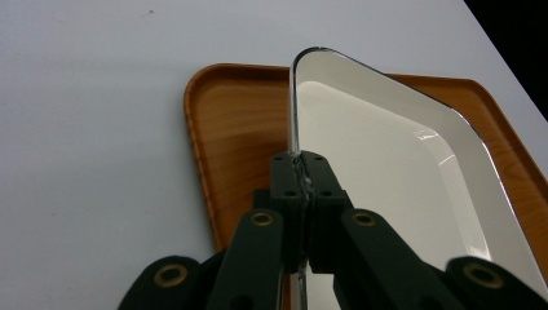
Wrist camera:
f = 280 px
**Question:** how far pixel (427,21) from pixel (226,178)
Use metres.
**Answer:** Best guess: 0.393 m.

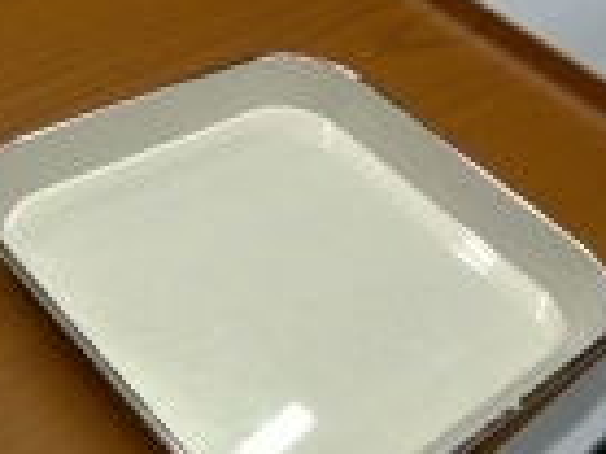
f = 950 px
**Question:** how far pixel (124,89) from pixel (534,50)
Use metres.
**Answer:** Best guess: 0.173 m.

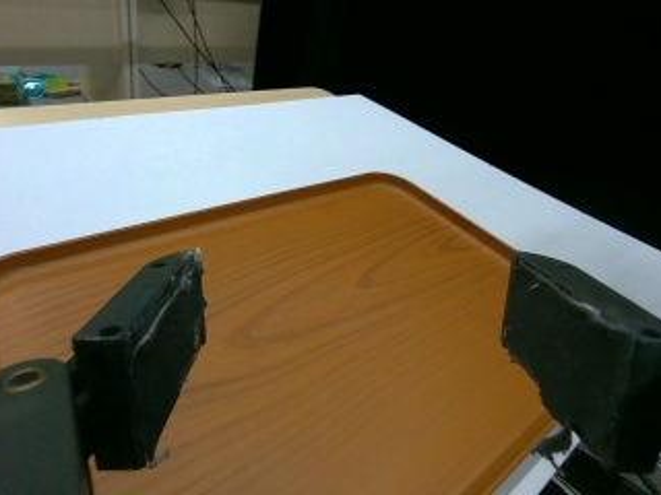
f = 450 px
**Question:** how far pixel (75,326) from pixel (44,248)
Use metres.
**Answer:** Best guess: 0.067 m.

